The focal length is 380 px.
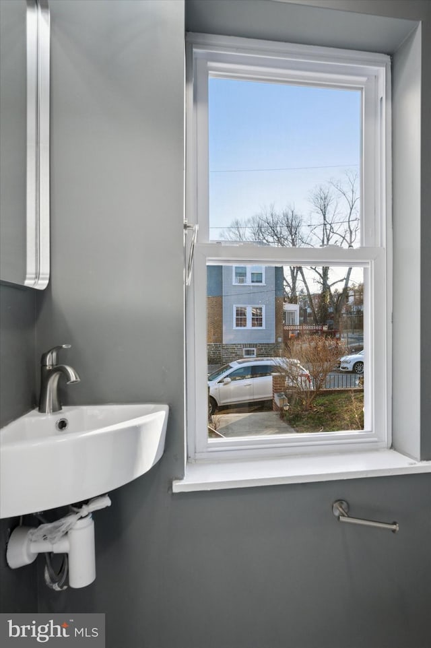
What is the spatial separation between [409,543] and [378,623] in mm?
264

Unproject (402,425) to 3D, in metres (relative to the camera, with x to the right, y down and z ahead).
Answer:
(0.64, 0.35, 1.30)

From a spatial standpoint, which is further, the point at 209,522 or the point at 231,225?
the point at 231,225

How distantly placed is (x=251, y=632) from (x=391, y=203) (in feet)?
4.81

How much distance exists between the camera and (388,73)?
136 cm

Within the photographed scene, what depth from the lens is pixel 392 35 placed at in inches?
50.1

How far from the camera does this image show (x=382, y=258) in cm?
136

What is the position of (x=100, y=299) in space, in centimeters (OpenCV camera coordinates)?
(-32, -7, 105)

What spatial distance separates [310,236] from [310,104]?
48 centimetres

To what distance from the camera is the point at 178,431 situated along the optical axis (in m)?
1.06

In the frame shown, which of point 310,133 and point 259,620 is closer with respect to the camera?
point 259,620

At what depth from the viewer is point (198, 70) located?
127cm

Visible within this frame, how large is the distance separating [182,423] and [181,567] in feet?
1.36

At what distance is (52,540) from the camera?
0.90 meters

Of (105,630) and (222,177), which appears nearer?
(105,630)

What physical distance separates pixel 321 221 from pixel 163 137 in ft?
2.07

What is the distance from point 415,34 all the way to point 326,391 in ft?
4.02

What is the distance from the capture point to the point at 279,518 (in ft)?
3.74

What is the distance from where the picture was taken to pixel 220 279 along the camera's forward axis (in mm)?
1295

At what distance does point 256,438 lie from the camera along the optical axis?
4.23 ft

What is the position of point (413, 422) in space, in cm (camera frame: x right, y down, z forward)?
(65, 33, 125)
